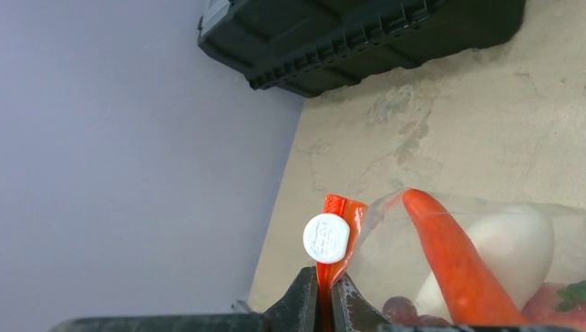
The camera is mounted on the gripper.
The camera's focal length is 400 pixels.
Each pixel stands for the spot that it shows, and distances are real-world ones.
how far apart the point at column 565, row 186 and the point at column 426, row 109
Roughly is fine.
189 millimetres.

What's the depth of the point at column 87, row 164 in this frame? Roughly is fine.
593 millimetres.

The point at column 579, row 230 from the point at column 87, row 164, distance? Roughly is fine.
599 millimetres.

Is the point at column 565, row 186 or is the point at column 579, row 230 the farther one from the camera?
The point at column 565, row 186.

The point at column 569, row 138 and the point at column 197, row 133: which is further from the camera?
The point at column 197, row 133.

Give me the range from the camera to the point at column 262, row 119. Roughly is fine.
701 millimetres.

